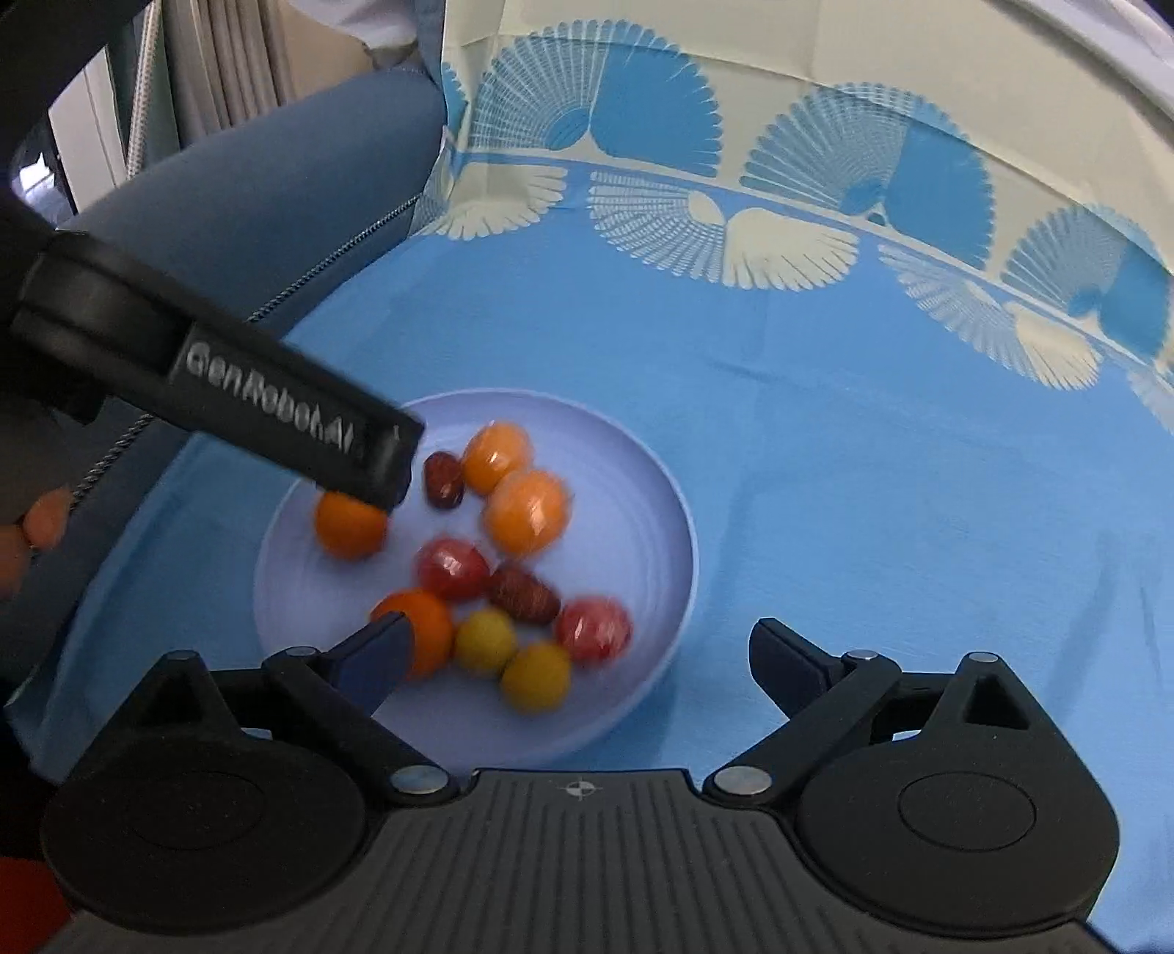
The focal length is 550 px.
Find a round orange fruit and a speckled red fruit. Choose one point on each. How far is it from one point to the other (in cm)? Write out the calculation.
Round orange fruit: pixel (527, 511), depth ≈ 23.8 cm
Speckled red fruit: pixel (593, 627), depth ≈ 21.0 cm
Offset in the image plane ≈ 5.2 cm
Depth offset = 23.8 - 21.0 = 2.8 cm
Distance = √(offset in the image plane² + depth offset²) = √(5.2² + 2.8²) = 5.9 cm
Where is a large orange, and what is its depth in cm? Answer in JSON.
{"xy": [430, 617], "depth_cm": 20.9}
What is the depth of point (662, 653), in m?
0.207
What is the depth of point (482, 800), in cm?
5.3
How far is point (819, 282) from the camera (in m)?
0.428
